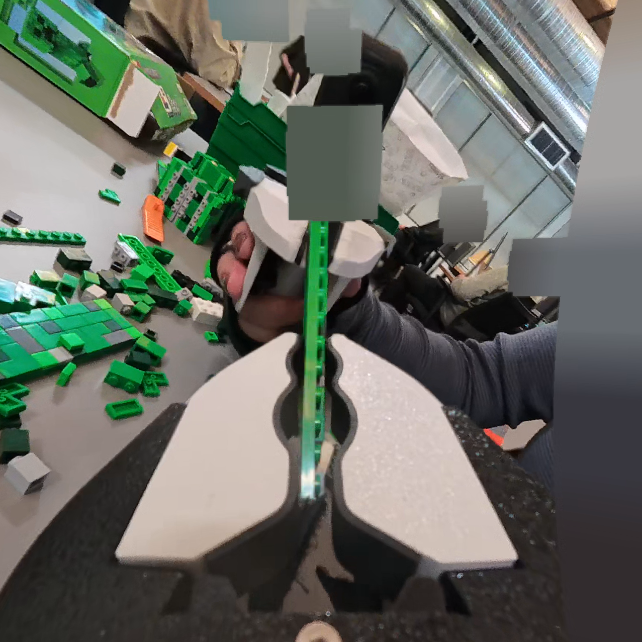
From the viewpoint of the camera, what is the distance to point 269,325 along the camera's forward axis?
25.2 centimetres

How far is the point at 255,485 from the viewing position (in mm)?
72

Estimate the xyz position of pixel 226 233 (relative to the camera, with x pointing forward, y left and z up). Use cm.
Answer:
(22.0, 5.1, 4.4)

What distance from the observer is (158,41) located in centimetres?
194.1

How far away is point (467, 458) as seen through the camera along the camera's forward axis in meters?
0.08

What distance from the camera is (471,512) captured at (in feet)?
0.22

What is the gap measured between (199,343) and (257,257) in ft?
0.38

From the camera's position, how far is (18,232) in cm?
23.5

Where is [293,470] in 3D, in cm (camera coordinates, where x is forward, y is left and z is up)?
(7.6, 0.6, -3.0)

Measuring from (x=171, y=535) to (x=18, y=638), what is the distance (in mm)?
22

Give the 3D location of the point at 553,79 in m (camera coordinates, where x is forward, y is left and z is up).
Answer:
(4.806, -2.514, 2.554)

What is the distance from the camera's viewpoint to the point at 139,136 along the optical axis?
53.1 centimetres

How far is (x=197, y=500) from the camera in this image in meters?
0.07

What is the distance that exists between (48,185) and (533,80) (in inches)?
229.32

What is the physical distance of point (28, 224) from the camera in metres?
0.26
